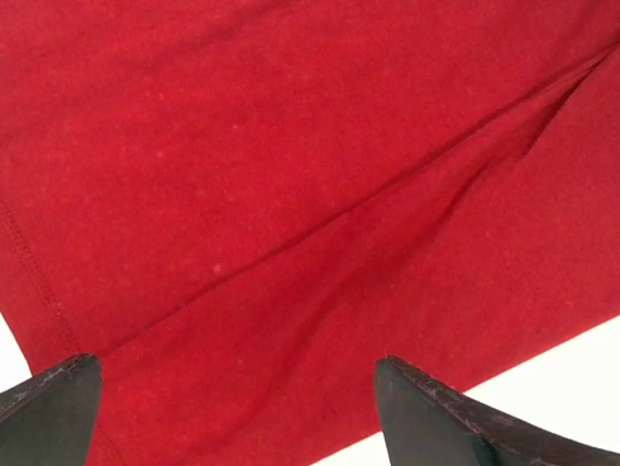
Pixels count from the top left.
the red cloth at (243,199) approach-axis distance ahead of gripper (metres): 0.13
